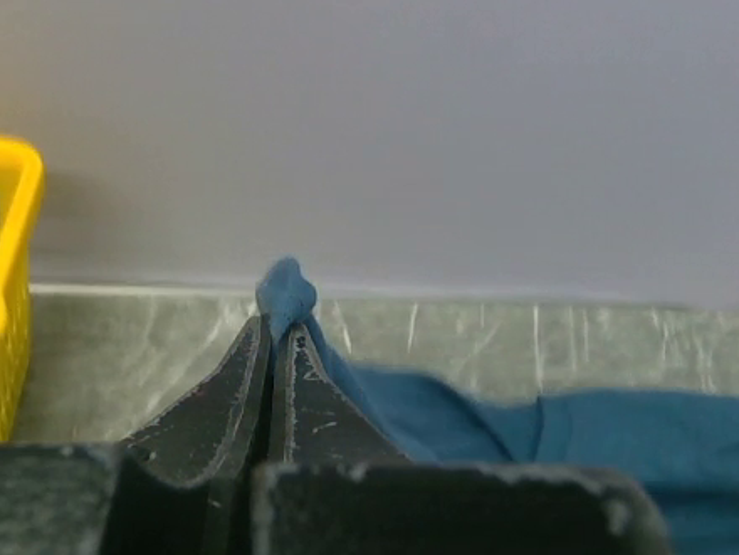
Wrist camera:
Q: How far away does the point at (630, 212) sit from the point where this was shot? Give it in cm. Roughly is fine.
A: 67 cm
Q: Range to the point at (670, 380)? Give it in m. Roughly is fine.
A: 0.78 m
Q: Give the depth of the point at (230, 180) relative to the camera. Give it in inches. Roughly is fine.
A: 22 in
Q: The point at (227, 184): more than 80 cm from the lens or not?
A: nope
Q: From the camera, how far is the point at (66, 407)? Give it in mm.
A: 566 mm
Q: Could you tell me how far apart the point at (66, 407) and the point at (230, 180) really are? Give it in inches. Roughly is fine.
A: 10 in
